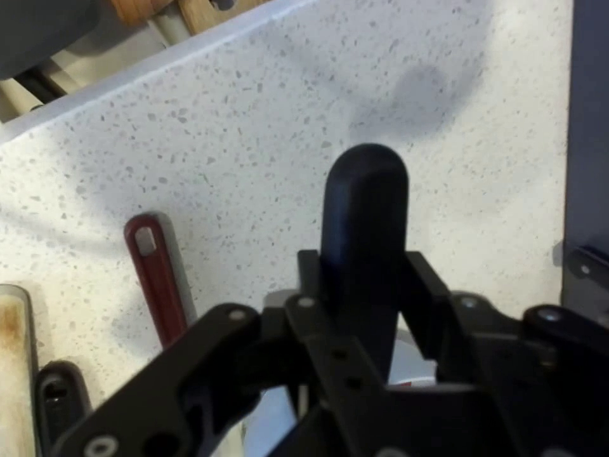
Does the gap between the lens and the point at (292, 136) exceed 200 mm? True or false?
true

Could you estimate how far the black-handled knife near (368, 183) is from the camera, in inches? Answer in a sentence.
From where the picture was taken, the black-handled knife near (368, 183) is about 5.7 in away.

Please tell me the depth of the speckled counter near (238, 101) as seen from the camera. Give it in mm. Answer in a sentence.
In camera coordinates, the speckled counter near (238, 101) has a depth of 237 mm.

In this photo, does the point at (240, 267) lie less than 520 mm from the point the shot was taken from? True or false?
true

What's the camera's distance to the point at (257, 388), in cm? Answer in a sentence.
Measured from the camera, the point at (257, 388) is 12.1 cm away.

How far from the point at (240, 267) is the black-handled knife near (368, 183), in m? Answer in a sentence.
A string stretched from the black-handled knife near (368, 183) to the point at (240, 267) would measure 0.156 m.

